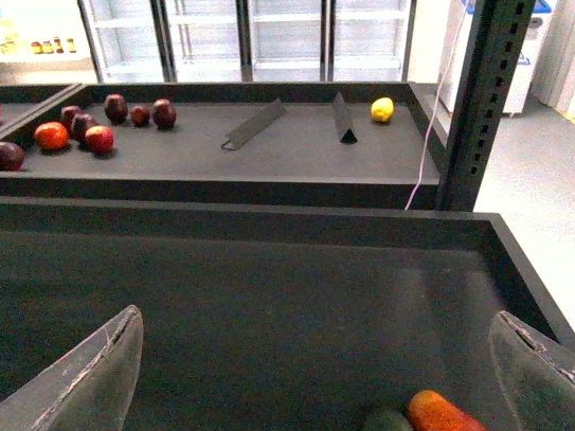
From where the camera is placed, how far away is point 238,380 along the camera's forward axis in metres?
0.556

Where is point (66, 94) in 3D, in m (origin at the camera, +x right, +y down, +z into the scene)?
(-0.773, -0.422, 1.464)

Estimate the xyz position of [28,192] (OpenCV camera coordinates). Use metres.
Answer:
(-0.603, -0.054, 0.966)

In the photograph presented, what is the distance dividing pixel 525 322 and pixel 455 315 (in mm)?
97

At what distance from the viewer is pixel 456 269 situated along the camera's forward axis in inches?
29.83

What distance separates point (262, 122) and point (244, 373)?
3.026 feet

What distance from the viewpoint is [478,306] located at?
677mm

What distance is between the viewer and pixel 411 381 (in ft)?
1.796

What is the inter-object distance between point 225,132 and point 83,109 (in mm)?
595

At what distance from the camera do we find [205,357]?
59.0 centimetres

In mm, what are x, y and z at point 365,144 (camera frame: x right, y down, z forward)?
(218, -197, 1187)

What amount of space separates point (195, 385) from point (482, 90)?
2.012ft

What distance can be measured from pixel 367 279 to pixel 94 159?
0.837 meters

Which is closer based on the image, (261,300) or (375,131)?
(261,300)

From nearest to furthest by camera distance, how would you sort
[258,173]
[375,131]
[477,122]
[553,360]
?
[553,360]
[477,122]
[258,173]
[375,131]

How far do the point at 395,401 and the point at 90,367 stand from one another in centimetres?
52.0

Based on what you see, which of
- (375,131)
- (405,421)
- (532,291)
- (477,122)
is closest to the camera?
(405,421)

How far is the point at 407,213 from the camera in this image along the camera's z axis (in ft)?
2.586

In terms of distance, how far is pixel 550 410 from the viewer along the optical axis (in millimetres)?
80

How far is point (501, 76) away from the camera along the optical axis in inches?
25.63

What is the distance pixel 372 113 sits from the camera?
4.464 ft

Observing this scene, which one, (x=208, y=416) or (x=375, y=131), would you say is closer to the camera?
(x=208, y=416)

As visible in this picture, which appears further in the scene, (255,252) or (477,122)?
(255,252)
